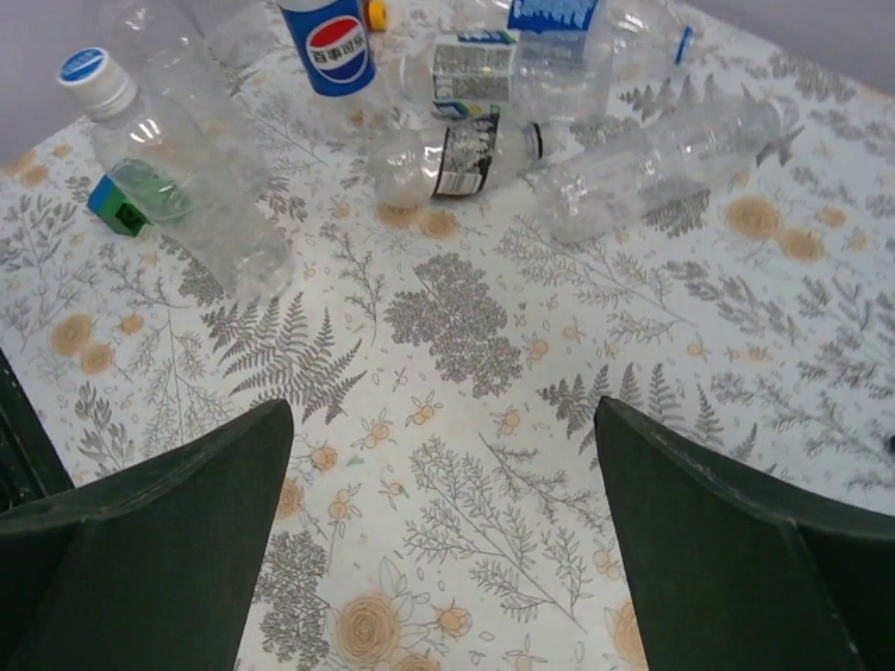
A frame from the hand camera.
How far ahead, along the approach direction, is the cap at 91,73 from the gripper fingers? Measure in m. Leave out the unit. -> 0.203
How far ahead, along the approach direction, is the Pepsi bottle from the gripper fingers? Measure in m. Leave out the unit. -> 0.357
In which lateral direction, left or right, does the Pepsi bottle sit relative to the gripper? -> left
How far is the cap at 91,73 displaced sideways from the gripper fingers? Measure in m. Leave out the unit. Use signs: + is left. -> 0.183
